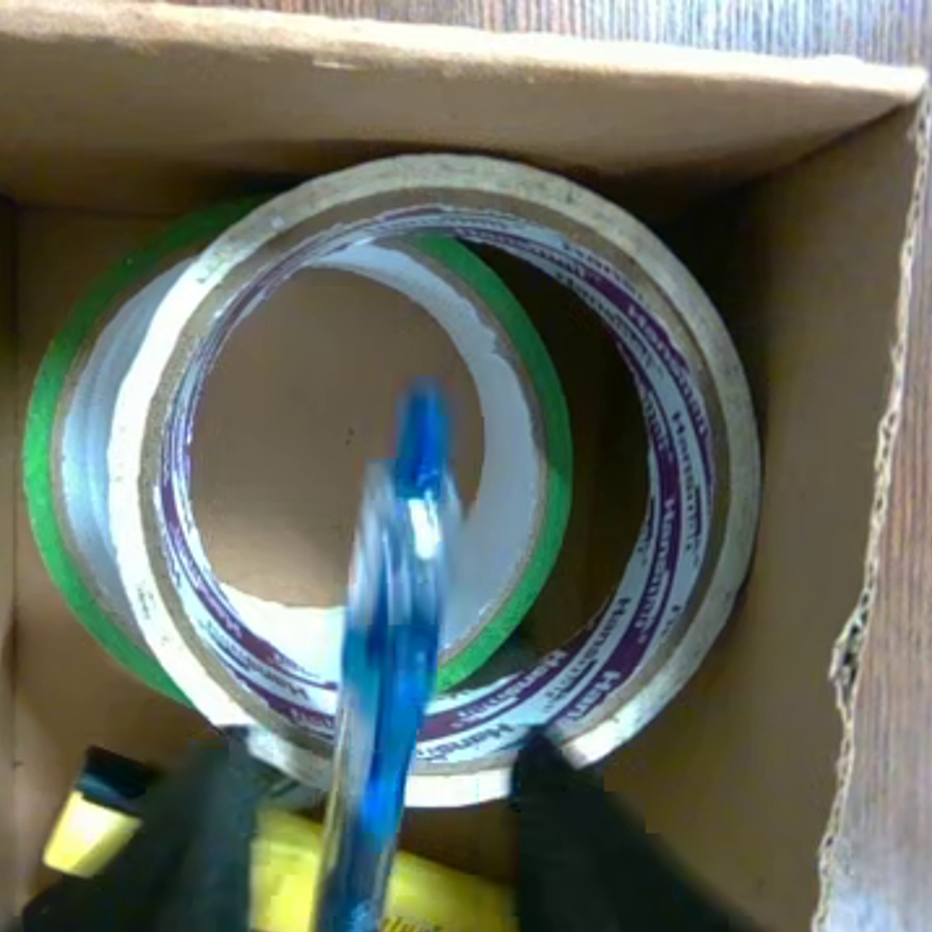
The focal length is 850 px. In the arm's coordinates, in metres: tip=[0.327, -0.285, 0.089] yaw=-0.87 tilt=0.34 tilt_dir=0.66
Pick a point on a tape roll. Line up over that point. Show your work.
Tape roll: pixel (594, 688)
Where the gripper would land: (392, 728)
Gap right in the image ≈ 0.030 m
Gap up in the image ≈ -0.002 m
Image right, in the arm's axes = (cos(yaw), sin(yaw)) = (cos(-0.87), sin(-0.87)) = (0.645, -0.764)
Image up, in the arm's axes = (-sin(yaw), cos(yaw)) = (0.764, 0.645)
Move = gap right × image right + gap up × image up = 0.030 × (0.645, -0.764) + (-0.002) × (0.764, 0.645) = (0.018, -0.024) m
Goal = tip + move = (0.327, -0.285) + (0.018, -0.024) = (0.345, -0.309) m
Length of the move = √(0.018² + (-0.024)²) = 0.030 m
Lined up before moving (within 0.02 m)? 0.030 ≥ 0.02, so no
